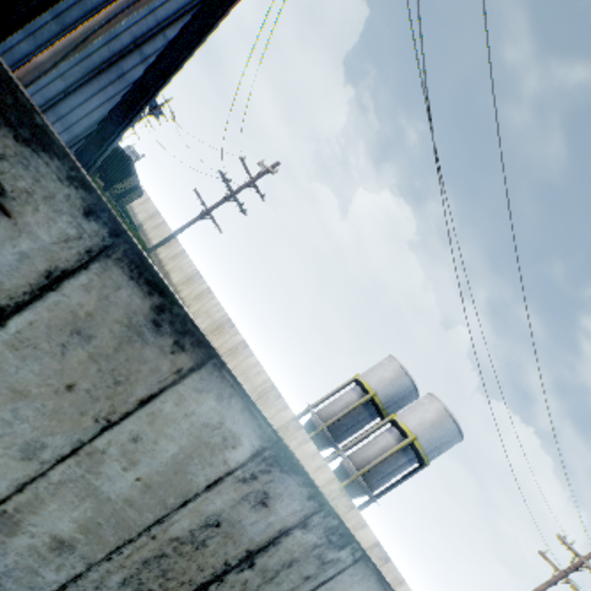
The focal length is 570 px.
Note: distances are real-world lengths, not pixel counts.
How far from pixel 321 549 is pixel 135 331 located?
365 cm

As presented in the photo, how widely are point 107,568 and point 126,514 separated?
73 centimetres

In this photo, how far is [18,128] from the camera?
3.62 meters

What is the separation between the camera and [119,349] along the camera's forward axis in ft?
14.4

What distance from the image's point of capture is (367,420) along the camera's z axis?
43.4 metres

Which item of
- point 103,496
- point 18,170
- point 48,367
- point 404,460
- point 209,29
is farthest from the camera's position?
point 404,460

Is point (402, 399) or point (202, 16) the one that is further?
point (402, 399)

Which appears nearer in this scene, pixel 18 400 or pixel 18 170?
pixel 18 170

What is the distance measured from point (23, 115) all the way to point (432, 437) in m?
37.8

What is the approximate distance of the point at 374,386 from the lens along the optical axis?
4308 centimetres

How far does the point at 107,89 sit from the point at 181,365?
17718 mm

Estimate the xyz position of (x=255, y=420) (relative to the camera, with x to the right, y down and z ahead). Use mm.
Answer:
(-378, 1197, 5168)

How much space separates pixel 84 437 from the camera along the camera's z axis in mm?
4562

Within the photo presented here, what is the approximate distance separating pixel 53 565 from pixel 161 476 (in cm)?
136

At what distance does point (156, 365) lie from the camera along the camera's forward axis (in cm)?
457

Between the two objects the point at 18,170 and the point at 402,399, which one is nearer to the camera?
the point at 18,170

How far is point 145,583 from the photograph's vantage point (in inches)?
215

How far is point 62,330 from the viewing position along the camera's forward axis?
417 centimetres

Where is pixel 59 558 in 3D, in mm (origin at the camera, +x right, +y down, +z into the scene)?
(-2239, 2491, 4928)

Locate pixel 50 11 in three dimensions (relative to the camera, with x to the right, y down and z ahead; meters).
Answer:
(-7.45, -8.30, 18.67)

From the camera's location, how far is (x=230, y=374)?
4872 millimetres

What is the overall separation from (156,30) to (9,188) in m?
18.2

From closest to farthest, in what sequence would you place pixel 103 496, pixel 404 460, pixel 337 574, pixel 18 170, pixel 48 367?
pixel 18 170 < pixel 48 367 < pixel 103 496 < pixel 337 574 < pixel 404 460
